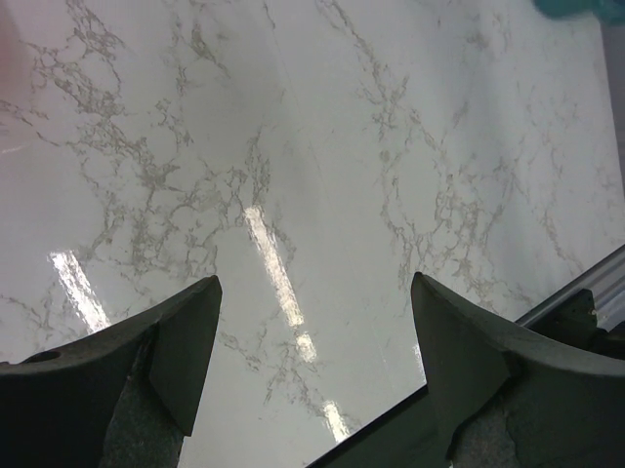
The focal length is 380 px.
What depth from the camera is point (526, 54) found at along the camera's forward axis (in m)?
0.50

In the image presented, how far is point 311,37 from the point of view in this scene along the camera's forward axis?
1.222 feet

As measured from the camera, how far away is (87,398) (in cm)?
6.4

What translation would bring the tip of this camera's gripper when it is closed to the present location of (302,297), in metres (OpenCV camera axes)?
(-0.015, 0.045, 0.241)

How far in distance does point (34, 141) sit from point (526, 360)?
0.34 metres

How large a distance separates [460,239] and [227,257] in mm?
289

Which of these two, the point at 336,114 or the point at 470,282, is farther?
the point at 470,282

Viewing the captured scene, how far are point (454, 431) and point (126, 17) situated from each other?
0.36m

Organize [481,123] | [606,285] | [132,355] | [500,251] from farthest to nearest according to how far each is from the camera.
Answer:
[606,285] → [500,251] → [481,123] → [132,355]

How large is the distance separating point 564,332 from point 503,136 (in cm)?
28.4

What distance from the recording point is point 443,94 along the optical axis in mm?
448

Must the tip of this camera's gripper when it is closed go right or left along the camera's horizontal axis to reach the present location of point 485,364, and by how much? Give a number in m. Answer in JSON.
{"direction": "right", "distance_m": 0.038}

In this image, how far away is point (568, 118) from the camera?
0.55 m

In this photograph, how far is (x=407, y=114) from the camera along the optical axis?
42.8 cm

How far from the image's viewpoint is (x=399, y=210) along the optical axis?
43.4cm

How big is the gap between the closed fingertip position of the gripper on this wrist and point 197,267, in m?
0.22

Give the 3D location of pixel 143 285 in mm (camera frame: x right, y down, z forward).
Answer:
(-150, 43, 325)

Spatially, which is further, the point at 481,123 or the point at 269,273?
the point at 481,123

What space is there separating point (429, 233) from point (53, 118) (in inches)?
15.06

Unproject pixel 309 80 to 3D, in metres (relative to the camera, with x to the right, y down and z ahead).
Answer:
(-0.009, -0.153, 0.375)

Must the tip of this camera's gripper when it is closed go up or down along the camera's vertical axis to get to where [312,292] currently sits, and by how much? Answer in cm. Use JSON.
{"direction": "down", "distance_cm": 4.0}

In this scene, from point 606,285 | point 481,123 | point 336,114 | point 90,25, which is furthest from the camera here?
point 606,285

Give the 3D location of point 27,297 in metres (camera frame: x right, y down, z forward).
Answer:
(-0.223, 0.048, 0.291)

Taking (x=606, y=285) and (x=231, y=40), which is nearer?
(x=231, y=40)

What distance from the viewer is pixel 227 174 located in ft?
1.14

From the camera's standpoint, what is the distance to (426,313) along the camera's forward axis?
0.426ft

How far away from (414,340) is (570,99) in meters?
0.42
